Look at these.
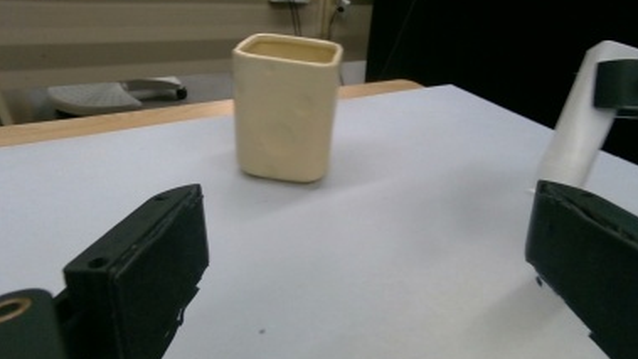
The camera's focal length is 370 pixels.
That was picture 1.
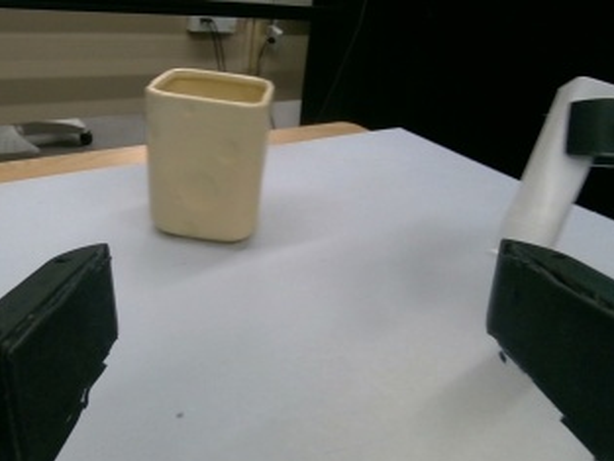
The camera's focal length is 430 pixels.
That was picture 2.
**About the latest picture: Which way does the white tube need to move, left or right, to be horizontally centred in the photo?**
Left

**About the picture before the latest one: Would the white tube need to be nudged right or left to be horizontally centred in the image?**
Left

